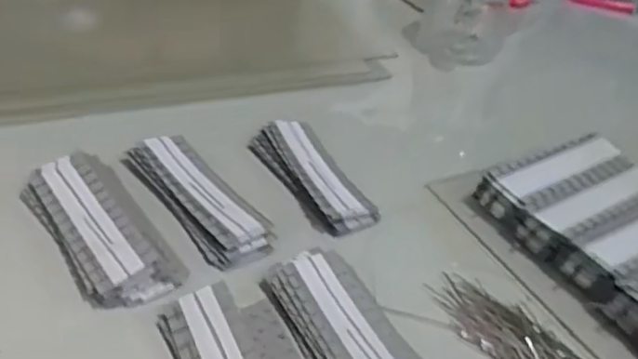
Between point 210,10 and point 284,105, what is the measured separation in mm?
338

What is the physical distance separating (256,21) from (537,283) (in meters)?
0.624

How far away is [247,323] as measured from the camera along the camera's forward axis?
382 millimetres

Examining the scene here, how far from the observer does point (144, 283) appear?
1.298 feet

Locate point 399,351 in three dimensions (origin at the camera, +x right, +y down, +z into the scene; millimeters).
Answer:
(46, 98, 374)

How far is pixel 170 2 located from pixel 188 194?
48.2 centimetres

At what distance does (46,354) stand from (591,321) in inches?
13.91

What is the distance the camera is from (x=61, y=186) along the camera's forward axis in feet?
1.470

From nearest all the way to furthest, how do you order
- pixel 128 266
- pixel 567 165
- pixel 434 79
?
pixel 128 266 → pixel 567 165 → pixel 434 79

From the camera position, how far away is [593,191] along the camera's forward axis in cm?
48.2

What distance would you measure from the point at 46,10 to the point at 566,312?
25.55 inches

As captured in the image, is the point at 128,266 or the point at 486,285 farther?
the point at 486,285

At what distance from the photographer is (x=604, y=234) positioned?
0.445 m

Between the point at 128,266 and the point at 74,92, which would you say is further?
the point at 74,92

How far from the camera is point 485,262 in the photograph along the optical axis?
451 millimetres

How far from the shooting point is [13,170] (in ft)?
1.644

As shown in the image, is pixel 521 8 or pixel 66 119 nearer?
pixel 66 119

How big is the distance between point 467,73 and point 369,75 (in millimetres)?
120

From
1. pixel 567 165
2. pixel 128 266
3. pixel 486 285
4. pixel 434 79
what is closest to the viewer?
pixel 128 266

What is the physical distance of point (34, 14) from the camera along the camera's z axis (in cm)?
77.7

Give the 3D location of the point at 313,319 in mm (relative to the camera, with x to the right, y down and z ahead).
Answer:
(-3, 83, 389)

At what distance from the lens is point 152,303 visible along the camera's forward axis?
1.305ft

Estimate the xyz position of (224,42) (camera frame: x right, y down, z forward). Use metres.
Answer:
(-0.138, -0.200, 0.959)
